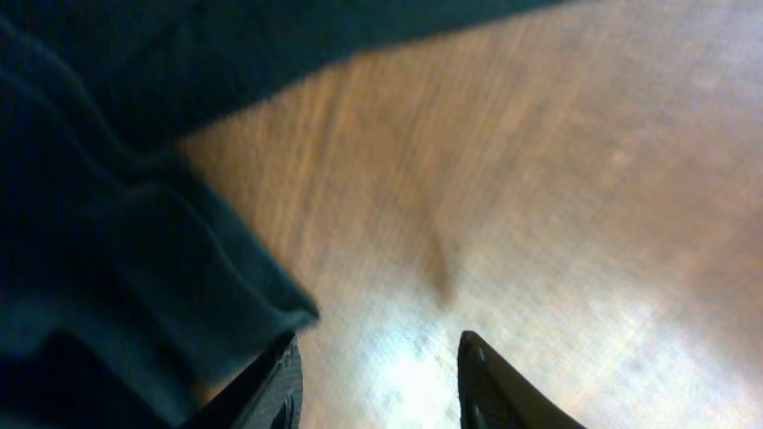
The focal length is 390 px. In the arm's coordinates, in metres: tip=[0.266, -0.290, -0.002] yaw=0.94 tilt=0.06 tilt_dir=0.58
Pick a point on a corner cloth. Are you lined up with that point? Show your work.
Corner cloth: at (144, 281)
Going straight down, the gripper lands at: (377, 331)
Error right in the picture ≈ -0.053 m
Error up in the picture ≈ 0.020 m
Picture right, in the arm's axes = (cos(yaw), sin(yaw)) = (cos(0.94), sin(0.94)) = (0.590, 0.808)
Picture up, in the arm's axes = (-sin(yaw), cos(yaw)) = (-0.808, 0.590)
Move = error right · picture right + error up · picture up = -0.053 · (0.590, 0.808) + 0.020 · (-0.808, 0.590) = (-0.047, -0.031) m
Target = tip + move = (0.266, -0.290) + (-0.047, -0.031) = (0.219, -0.321) m
Distance to move = √((-0.047)² + (-0.031)²) = 0.056 m
Lined up (within 0.02 m)? 0.056 ≥ 0.02, so no
